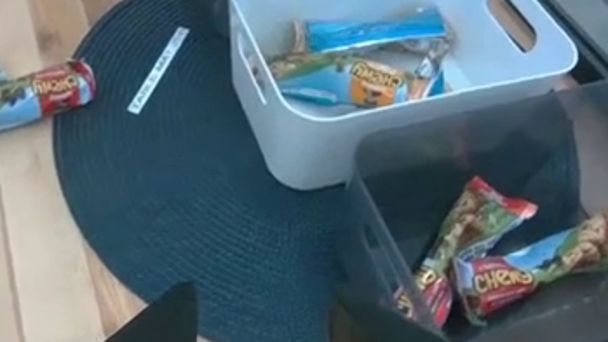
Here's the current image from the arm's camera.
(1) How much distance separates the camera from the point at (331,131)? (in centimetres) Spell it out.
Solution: thirty-two centimetres
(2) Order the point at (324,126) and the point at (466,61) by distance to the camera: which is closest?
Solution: the point at (324,126)
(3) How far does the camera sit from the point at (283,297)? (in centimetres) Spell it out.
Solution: thirty-four centimetres
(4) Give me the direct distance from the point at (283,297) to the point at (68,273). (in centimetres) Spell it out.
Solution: thirteen centimetres
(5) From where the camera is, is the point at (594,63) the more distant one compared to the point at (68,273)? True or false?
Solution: true
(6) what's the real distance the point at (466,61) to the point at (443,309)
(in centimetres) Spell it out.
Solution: twenty-one centimetres
